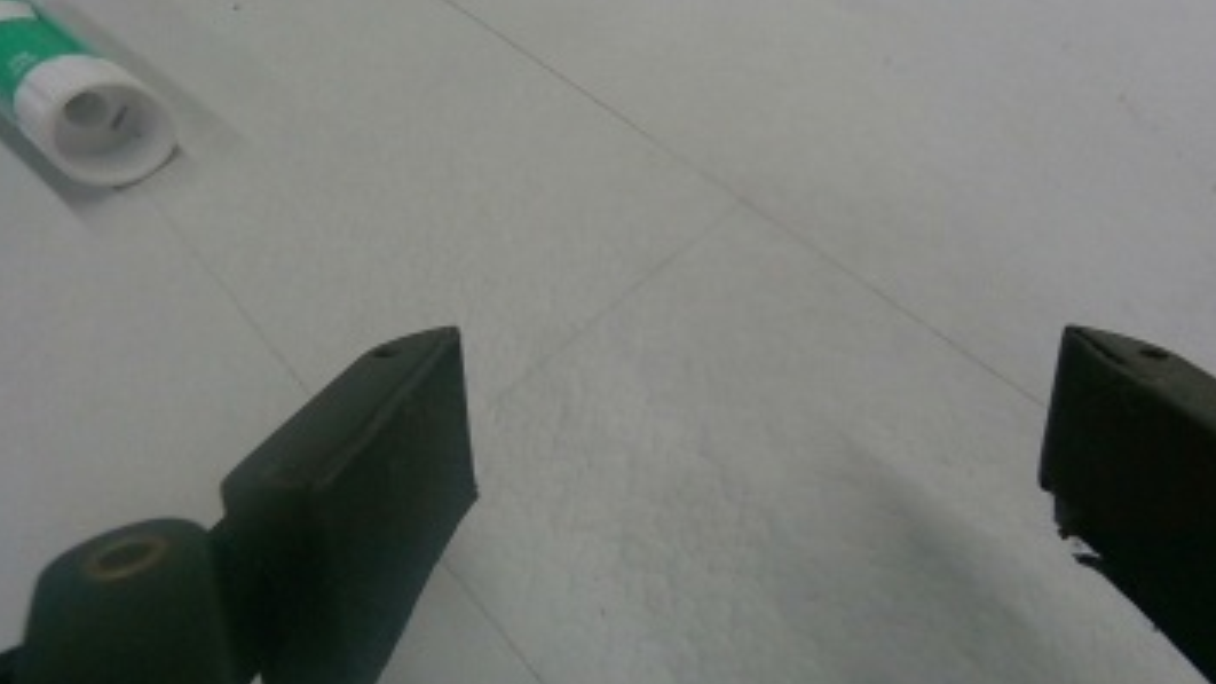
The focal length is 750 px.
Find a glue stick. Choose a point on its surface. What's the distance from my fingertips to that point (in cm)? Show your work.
Where the fingertips would meet: pixel (748, 369), depth ≈ 11.2 cm
Glue stick: pixel (70, 84), depth ≈ 15.7 cm
Forward = object depth - fingertip depth = 15.7 - 11.2 = 4.5 cm
Right of the fingertips ≈ -14.0 cm
Down from the fingertips ≈ -5.8 cm
Total distance = sqrt(forward^2 + right^2 + down^2) = sqrt(4.5^2 + (-14.0)^2 + (-5.8)^2) = 15.8 cm
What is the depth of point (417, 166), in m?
0.175
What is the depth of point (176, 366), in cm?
14.7
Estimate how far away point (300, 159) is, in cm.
17.7
